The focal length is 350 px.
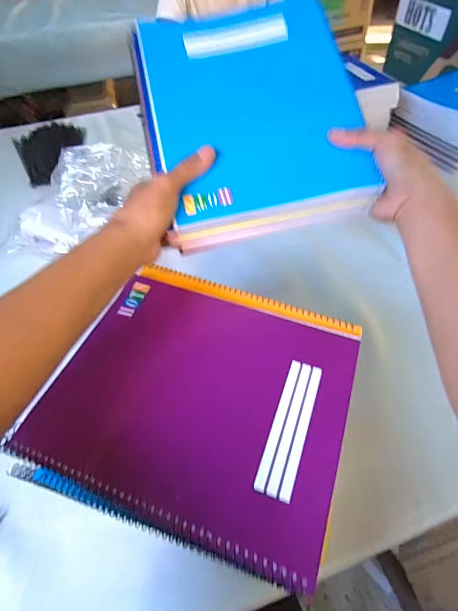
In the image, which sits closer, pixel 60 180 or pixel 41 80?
pixel 60 180

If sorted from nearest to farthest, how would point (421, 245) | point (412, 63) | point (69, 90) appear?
point (421, 245) < point (412, 63) < point (69, 90)

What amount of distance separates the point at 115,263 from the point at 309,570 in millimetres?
248

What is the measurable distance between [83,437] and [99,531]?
164 mm

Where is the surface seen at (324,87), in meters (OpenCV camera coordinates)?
(0.100, -0.229, 0.362)

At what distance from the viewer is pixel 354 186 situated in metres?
0.34

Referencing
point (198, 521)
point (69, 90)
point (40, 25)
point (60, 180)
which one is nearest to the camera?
point (198, 521)

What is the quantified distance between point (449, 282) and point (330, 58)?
261 mm

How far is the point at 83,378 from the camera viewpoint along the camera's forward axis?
322 mm

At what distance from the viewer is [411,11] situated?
100.4cm

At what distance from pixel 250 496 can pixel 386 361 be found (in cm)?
34.1

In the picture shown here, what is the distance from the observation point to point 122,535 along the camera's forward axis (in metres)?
0.39

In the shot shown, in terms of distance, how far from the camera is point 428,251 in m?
0.30

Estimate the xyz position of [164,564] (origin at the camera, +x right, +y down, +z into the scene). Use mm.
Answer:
(-68, 272, 371)

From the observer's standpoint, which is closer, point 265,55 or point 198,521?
point 198,521

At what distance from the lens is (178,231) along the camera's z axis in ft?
1.05

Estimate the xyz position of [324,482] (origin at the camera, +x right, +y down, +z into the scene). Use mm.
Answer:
(68, 125, 251)

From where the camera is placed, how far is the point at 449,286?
11.03 inches

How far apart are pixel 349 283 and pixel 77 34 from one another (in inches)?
81.58

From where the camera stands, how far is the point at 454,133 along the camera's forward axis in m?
0.75

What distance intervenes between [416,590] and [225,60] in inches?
44.54

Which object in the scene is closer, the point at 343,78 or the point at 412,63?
the point at 343,78

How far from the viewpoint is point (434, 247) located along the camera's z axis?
11.55 inches
